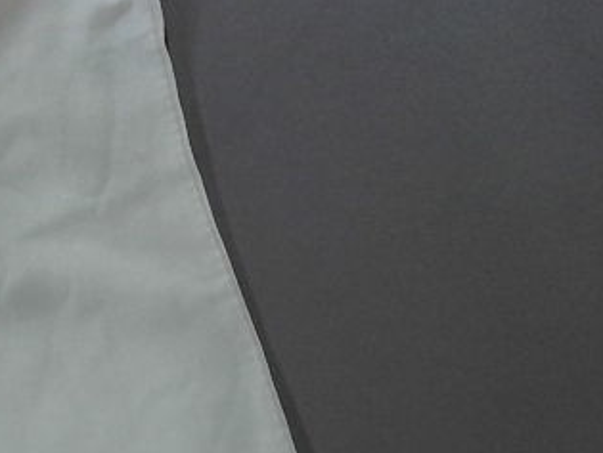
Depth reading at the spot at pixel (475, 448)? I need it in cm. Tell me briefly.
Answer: Somewhere near 24.9 centimeters.
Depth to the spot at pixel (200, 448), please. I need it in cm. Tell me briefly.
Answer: Approximately 25.8 centimeters.
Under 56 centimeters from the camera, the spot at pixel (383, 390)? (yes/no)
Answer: yes
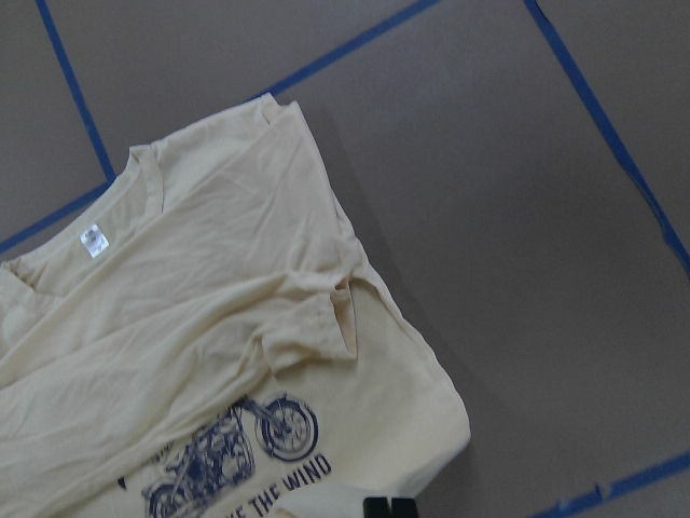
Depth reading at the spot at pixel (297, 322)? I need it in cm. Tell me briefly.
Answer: Somewhere near 38.3 centimeters.
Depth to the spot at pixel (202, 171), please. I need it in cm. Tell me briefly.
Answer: Approximately 43.7 centimeters.
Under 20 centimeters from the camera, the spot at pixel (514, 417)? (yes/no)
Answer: no
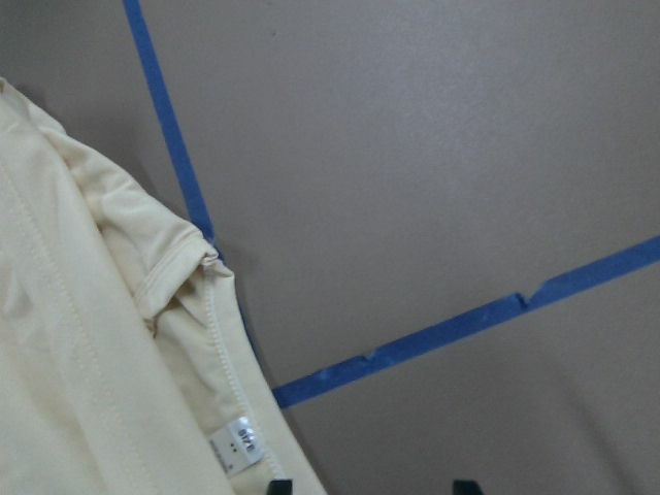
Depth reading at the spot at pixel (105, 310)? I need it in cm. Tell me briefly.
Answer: Somewhere near 24.8 centimeters.
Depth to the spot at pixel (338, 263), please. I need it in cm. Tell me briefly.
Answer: Approximately 24.4 centimeters.
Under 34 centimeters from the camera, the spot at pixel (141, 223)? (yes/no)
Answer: yes
